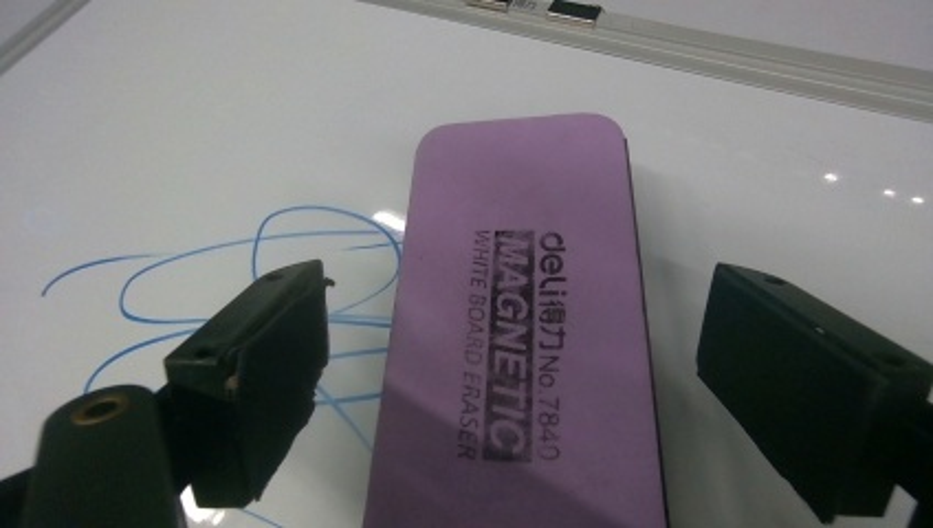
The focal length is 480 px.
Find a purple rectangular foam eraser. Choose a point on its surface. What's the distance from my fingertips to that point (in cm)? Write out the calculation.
Where the fingertips would meet: pixel (503, 291), depth ~ 11.2 cm
Purple rectangular foam eraser: pixel (516, 432), depth ~ 8.2 cm
Ahead = object depth - fingertip depth = 8.2 - 11.2 = -3.0 cm
Right of the fingertips ~ 0.0 cm
Down from the fingertips ~ 2.2 cm
Straight-line distance = sqrt(ahead**2 + right**2 + down**2) = sqrt((-3.0)**2 + 0.0**2 + 2.2**2) = 3.7 cm
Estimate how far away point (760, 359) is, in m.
0.075
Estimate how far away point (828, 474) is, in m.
0.063
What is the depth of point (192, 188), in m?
0.165
